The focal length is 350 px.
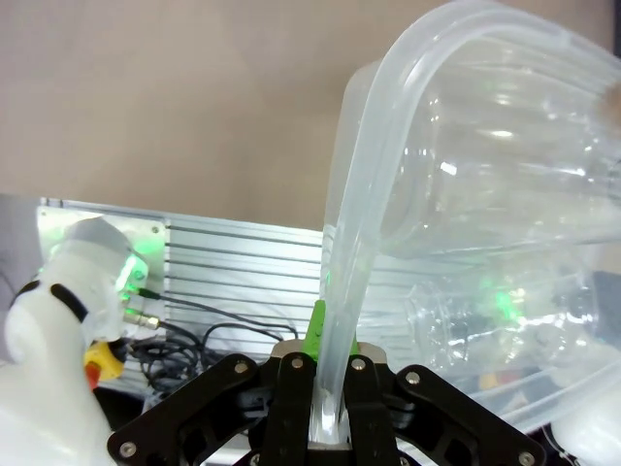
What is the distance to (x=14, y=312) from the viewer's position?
292 mm

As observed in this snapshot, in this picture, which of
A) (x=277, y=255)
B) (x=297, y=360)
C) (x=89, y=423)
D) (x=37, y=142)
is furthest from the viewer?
(x=277, y=255)

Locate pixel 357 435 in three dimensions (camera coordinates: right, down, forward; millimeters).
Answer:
(12, 50, 78)

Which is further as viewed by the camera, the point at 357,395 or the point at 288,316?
the point at 288,316

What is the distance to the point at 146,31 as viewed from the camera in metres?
0.282

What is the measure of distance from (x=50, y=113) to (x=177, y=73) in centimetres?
15.7

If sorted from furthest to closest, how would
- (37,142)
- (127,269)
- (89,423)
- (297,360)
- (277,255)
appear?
1. (277,255)
2. (127,269)
3. (37,142)
4. (89,423)
5. (297,360)

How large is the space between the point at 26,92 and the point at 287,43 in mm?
301

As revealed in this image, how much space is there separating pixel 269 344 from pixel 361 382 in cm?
56.6

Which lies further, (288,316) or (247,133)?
(288,316)

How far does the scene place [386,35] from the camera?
1.037 ft

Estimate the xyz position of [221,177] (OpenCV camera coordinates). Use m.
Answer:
(-0.093, -0.064, 0.359)

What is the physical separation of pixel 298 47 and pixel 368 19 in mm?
78

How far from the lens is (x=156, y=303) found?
540 mm

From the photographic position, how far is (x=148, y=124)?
324mm

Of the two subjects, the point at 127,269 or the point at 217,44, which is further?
the point at 127,269

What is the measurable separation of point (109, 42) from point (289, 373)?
359mm

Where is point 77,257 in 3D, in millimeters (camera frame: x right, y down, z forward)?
(-323, 27, 413)

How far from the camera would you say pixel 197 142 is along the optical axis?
0.339 m

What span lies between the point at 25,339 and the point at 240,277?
354 mm

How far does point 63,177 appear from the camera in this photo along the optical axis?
329 mm

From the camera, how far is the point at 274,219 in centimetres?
38.8

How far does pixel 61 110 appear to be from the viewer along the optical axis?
0.974ft
